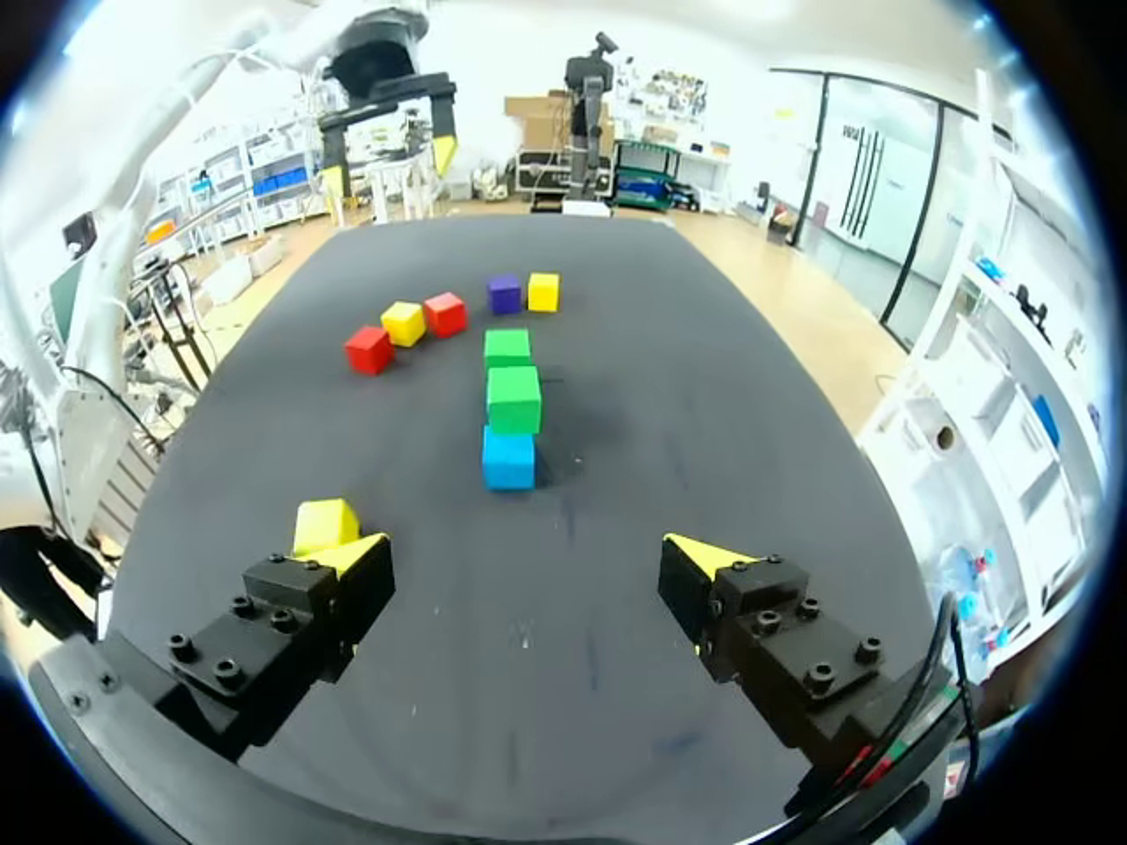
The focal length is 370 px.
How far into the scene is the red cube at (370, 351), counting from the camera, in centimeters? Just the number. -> 29.3
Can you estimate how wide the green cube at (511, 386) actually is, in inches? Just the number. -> 1.2
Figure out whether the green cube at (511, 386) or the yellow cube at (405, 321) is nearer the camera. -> green cube
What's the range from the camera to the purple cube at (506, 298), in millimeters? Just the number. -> 371
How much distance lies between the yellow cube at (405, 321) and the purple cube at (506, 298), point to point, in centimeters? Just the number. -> 10.7
